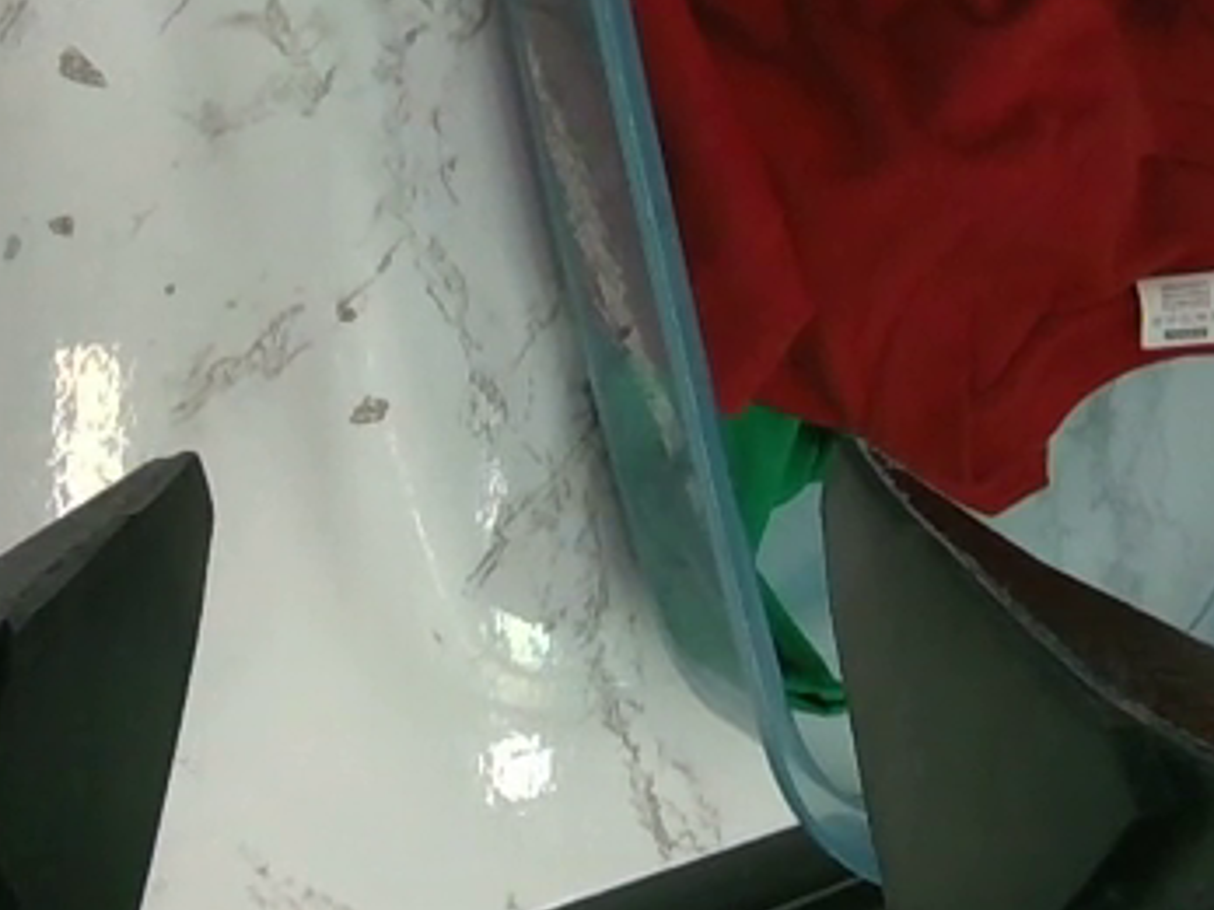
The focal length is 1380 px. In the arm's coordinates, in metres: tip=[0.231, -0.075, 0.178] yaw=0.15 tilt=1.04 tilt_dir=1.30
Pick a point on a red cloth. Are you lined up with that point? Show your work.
Red cloth: at (960, 92)
Going straight down, the gripper lands at: (53, 411)
Offset right in the picture ~ 0.191 m
Offset up in the picture ~ 0.073 m
Picture right, in the arm's axes = (cos(yaw), sin(yaw)) = (cos(0.15), sin(0.15)) = (0.989, 0.149)
Picture up, in the arm's axes = (-sin(yaw), cos(yaw)) = (-0.149, 0.989)
Move = offset right * picture right + offset up * picture up = 0.191 * (0.989, 0.149) + 0.073 * (-0.149, 0.989) = (0.178, 0.101) m
Target = tip + move = (0.231, -0.075) + (0.178, 0.101) = (0.409, 0.026) m
Length of the move = sqrt(0.178**2 + 0.101**2) = 0.205 m
Lined up (within 0.02 m)? 0.205 >= 0.02, so no
